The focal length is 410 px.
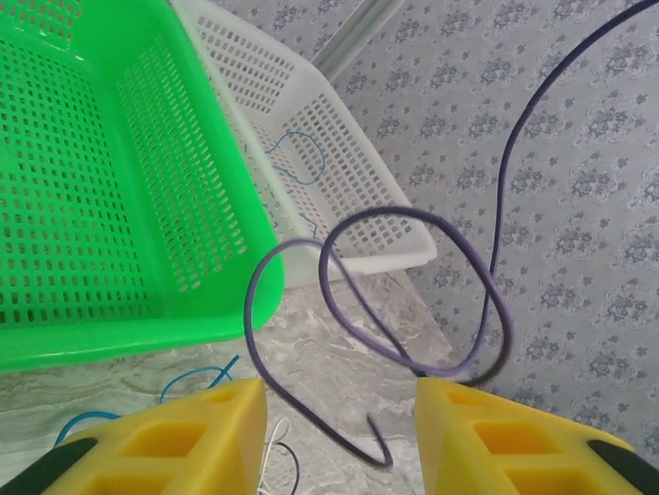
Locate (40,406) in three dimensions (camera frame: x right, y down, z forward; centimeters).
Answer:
(-16.0, 8.6, 21.7)

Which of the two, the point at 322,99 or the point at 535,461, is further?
the point at 322,99

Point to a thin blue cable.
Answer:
(299,165)

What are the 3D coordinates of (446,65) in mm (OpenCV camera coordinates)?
(193, -314, 692)

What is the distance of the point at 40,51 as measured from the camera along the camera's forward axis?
36.1 centimetres

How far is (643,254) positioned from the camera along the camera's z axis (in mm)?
553

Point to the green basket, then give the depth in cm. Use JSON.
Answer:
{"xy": [103, 206], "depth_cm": 31.4}

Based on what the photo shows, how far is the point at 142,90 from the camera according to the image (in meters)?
0.37

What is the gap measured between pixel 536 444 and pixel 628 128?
0.65 meters

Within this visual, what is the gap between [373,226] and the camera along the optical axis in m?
0.54

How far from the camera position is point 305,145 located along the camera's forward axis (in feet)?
1.95

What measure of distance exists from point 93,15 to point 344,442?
0.44 metres

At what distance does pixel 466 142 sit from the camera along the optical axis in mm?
678

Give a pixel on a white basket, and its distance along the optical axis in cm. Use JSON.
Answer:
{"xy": [330, 175], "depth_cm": 57.5}

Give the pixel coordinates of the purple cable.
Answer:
(412, 356)

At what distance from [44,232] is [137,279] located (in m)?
0.07

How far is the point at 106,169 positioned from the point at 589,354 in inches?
26.02

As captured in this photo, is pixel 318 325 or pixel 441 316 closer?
pixel 318 325

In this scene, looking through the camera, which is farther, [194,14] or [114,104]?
[194,14]

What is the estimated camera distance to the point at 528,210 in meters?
0.63

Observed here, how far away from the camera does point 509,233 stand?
646mm
